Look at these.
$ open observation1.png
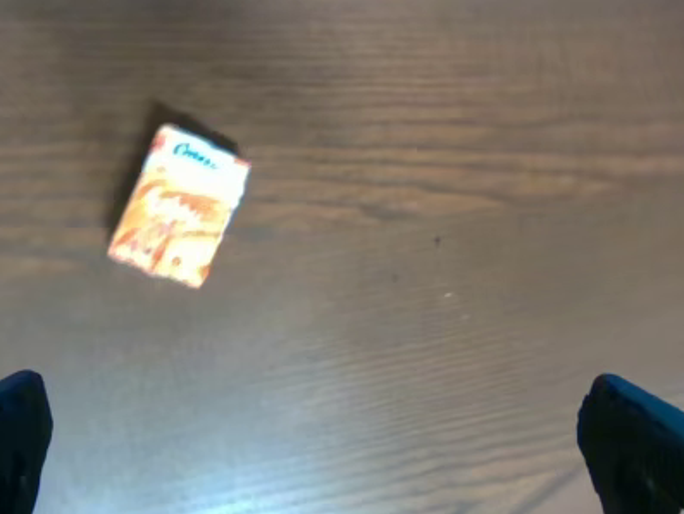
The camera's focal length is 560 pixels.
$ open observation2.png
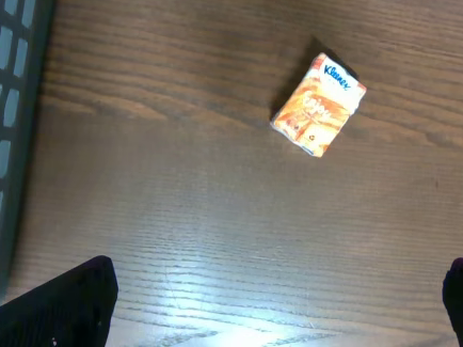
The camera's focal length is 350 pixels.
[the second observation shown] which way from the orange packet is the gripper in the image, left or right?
left

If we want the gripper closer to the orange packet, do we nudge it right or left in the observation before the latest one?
left

